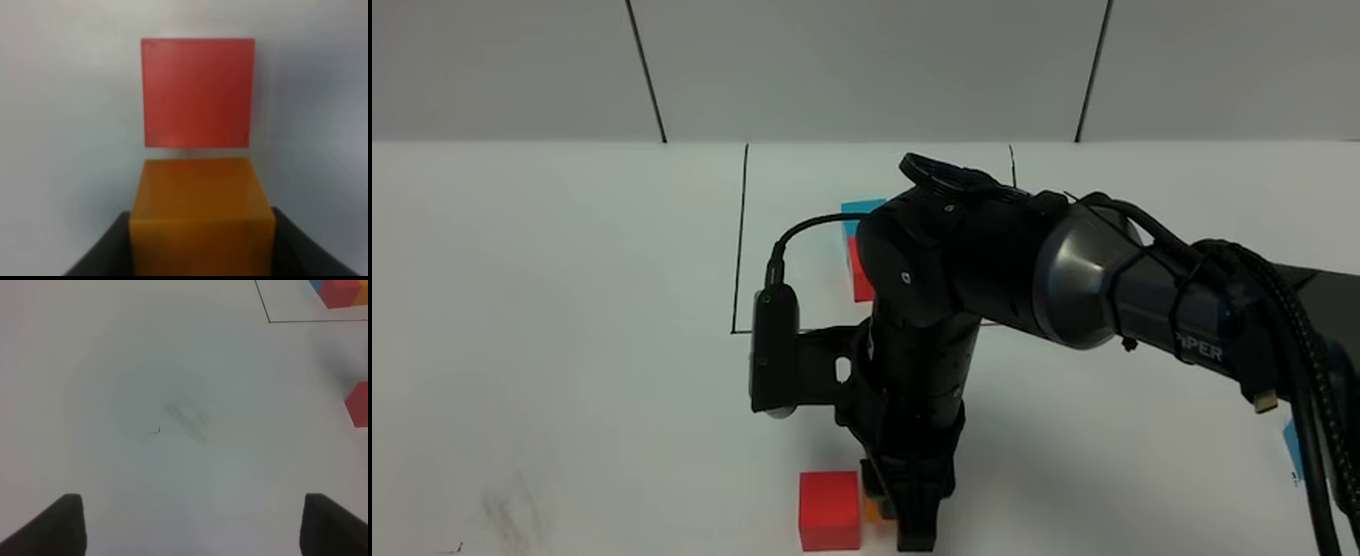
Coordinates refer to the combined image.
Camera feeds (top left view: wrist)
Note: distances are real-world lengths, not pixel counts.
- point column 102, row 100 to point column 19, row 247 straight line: 99 mm.
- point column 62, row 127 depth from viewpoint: 185 mm.
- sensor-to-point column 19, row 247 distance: 203 mm.
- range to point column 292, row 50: 177 mm.
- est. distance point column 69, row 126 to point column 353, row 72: 150 mm.
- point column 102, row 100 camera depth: 184 mm.
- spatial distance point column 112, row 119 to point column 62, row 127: 26 mm.
